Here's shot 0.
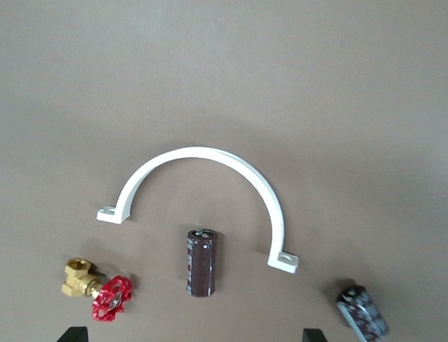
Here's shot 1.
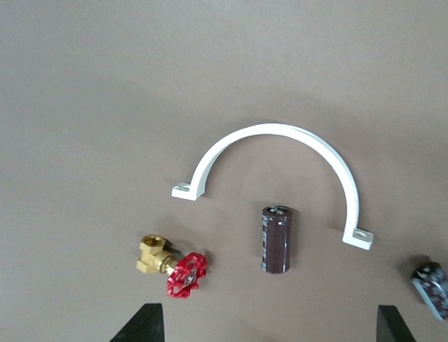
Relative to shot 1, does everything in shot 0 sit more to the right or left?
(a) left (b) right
(a)

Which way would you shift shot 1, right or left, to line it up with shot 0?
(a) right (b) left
(b)

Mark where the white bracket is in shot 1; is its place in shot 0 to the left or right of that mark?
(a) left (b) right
(a)

